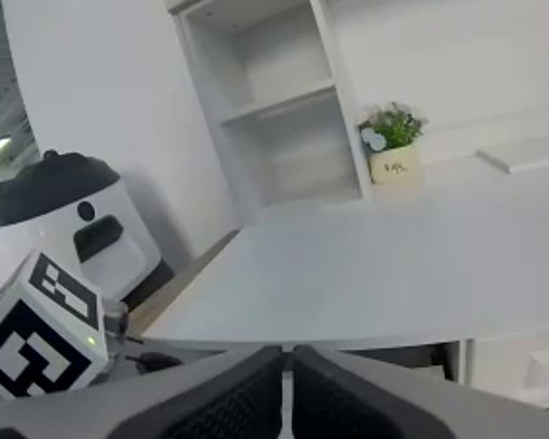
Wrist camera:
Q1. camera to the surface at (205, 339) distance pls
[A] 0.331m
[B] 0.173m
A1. A

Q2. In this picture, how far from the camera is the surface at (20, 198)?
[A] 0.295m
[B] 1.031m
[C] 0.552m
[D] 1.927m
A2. C

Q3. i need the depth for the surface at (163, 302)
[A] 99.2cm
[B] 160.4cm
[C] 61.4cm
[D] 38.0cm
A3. C

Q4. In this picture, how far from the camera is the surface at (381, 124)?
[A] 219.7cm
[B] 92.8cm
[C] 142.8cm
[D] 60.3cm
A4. D

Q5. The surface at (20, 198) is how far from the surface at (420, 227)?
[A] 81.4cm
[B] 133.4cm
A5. A

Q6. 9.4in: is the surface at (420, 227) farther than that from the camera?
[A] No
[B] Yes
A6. B

